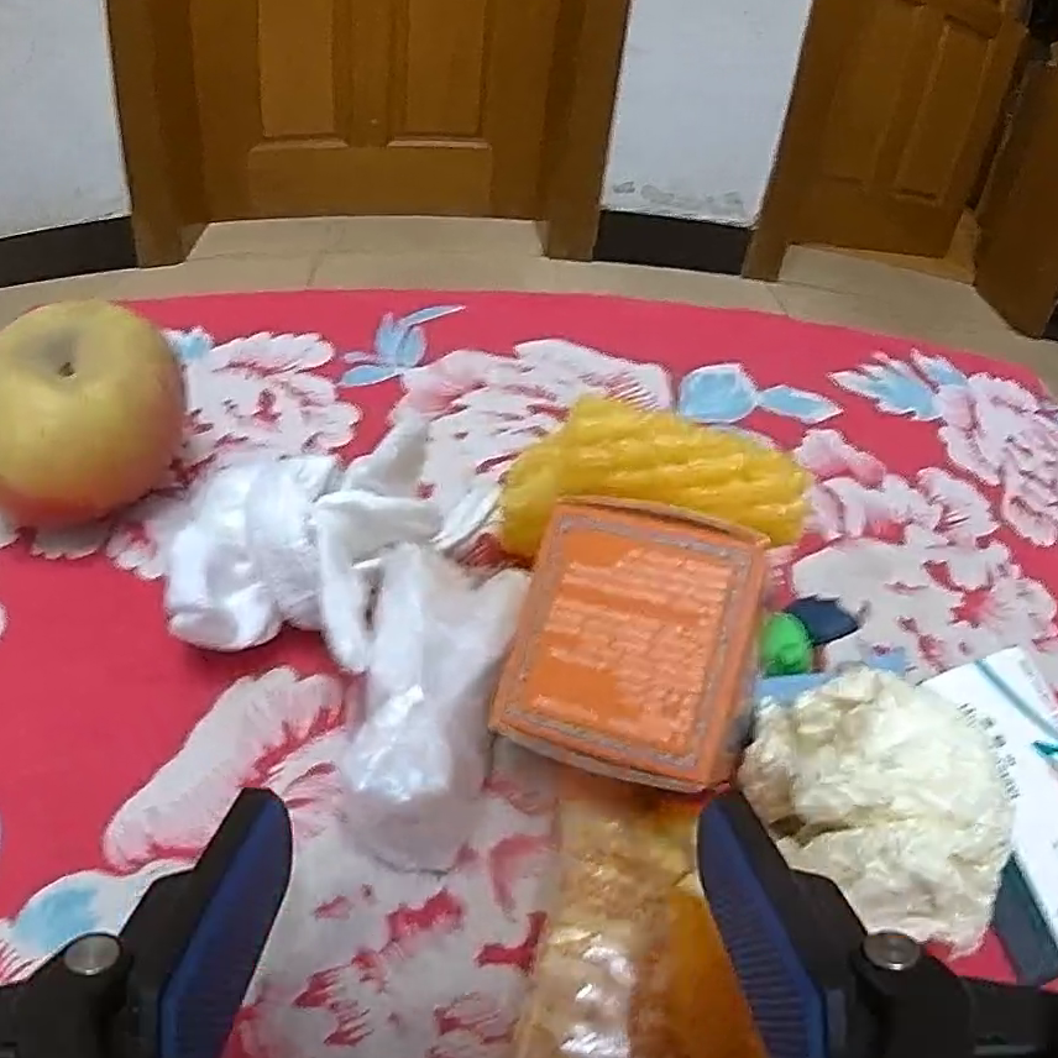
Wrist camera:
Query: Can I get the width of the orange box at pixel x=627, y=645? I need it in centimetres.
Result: 4.7 cm
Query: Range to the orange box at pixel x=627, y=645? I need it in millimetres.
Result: 138 mm
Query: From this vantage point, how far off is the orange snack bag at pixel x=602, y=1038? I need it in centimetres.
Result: 11.8 cm
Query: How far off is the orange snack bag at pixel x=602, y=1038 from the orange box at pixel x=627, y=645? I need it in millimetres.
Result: 72 mm
